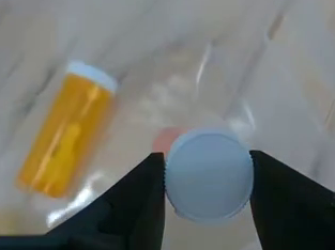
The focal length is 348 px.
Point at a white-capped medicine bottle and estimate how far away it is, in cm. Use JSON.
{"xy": [209, 176], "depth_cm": 9.6}
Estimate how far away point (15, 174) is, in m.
0.178
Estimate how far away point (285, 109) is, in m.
0.196
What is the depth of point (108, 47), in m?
0.200
